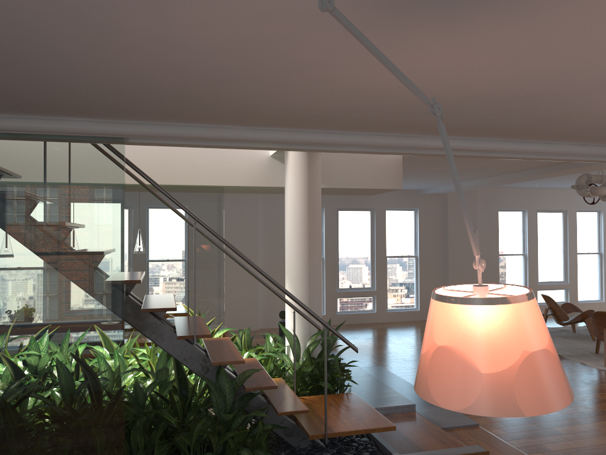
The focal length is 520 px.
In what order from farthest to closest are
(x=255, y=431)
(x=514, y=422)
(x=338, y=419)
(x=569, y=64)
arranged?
(x=514, y=422), (x=338, y=419), (x=255, y=431), (x=569, y=64)

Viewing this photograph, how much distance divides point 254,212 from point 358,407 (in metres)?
6.51

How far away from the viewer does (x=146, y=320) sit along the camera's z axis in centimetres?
324

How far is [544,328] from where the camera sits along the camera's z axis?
1.16m

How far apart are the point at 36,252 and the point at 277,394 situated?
1.79 m

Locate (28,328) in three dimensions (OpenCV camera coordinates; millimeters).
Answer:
(-1367, 503, 2616)

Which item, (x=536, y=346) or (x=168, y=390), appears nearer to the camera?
(x=536, y=346)

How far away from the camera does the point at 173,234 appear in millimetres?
5211

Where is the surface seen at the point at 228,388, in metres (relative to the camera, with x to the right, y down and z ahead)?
(-0.44, 0.94, 3.08)

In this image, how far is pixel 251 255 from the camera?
992cm

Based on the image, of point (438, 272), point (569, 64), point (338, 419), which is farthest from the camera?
point (438, 272)

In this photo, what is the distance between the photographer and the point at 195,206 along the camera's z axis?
5270mm

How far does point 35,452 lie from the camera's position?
2.62 metres

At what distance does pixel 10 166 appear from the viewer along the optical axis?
2610 millimetres

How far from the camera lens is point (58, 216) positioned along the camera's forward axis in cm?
266

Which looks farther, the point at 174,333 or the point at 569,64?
the point at 174,333

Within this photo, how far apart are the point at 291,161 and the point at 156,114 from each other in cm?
217

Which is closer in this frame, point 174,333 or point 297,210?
point 174,333

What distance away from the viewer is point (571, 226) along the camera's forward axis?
1197 centimetres

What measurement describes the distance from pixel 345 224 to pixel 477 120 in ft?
26.1

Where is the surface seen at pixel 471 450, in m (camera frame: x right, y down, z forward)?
(1.09, 1.44, 3.39)

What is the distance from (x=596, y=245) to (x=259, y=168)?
10.2 metres

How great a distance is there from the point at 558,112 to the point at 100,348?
256 centimetres
